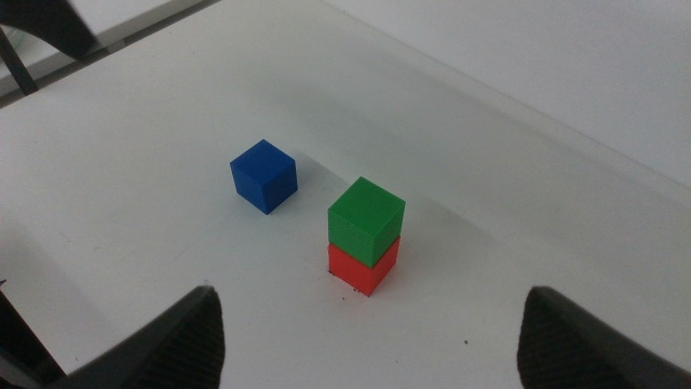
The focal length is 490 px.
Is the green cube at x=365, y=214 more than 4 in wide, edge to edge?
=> no
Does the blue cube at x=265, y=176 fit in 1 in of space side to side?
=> no
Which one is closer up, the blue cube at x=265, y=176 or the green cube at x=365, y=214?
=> the green cube
